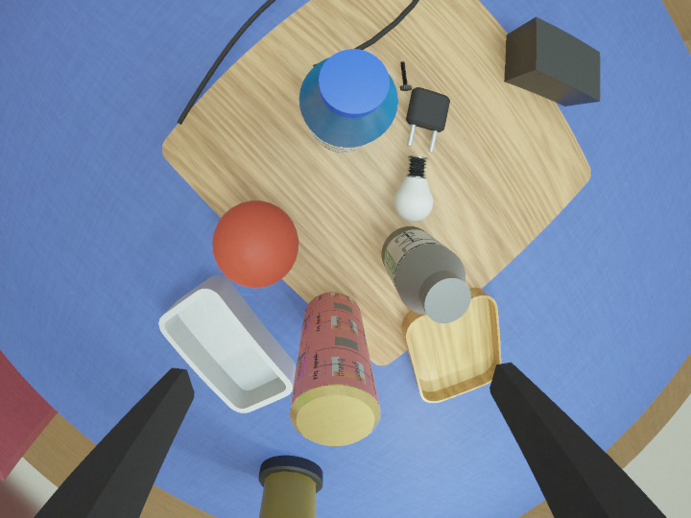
### Who's closer to the camera, the bolt at (404,79) or the can at (334,374)?
(A) the can
(B) the bolt
A

### How far apart, point to point, are the bolt at (404,79) and the charger at (427,113)?
(A) 0.025 m
(B) 0.017 m
(C) 0.035 m
C

### camera to the bottle at (426,274) distance pls
(A) 0.188 m
(B) 0.090 m
A

### Depth of the ball at (255,244) from the viewer?
(A) 0.199 m
(B) 0.383 m
A

